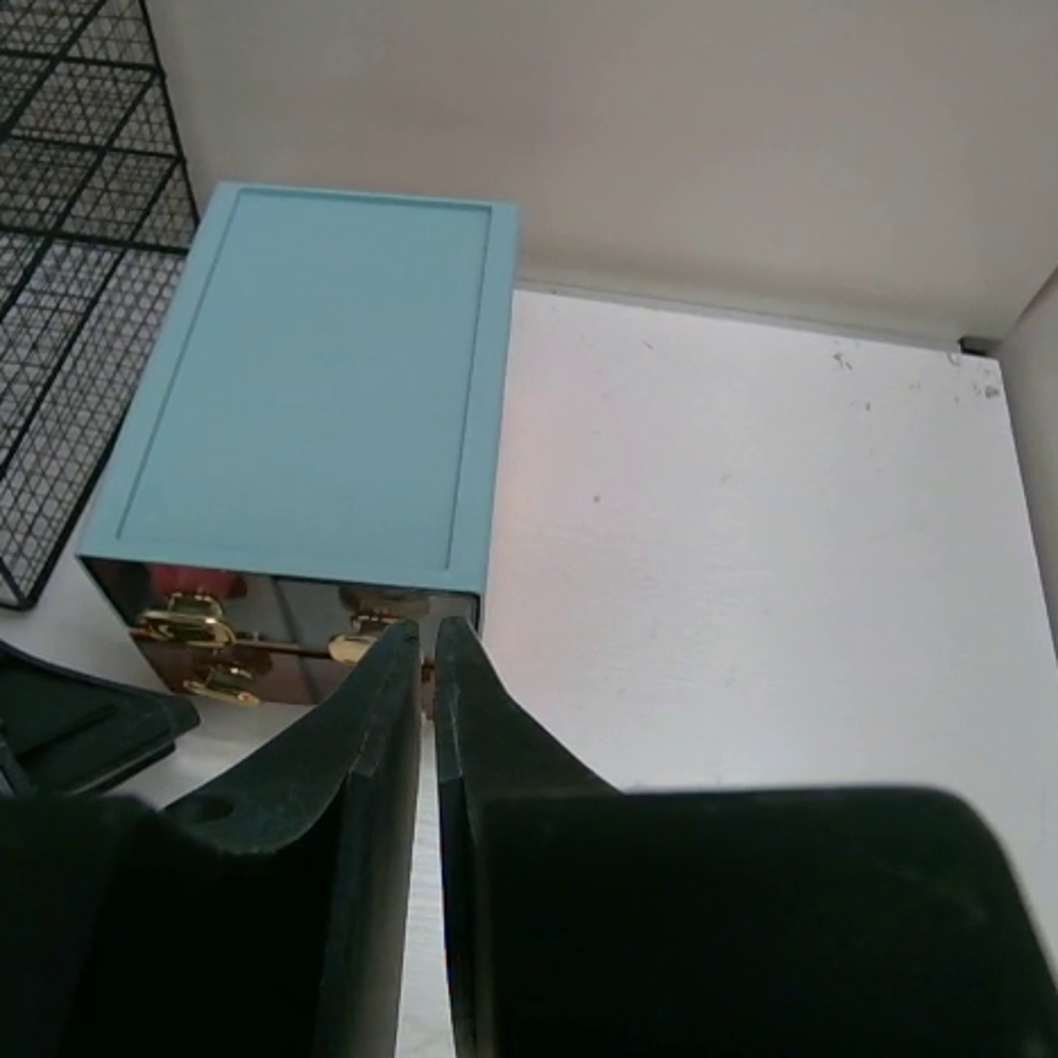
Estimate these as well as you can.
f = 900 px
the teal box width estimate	160 mm
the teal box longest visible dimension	258 mm
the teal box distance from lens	366 mm
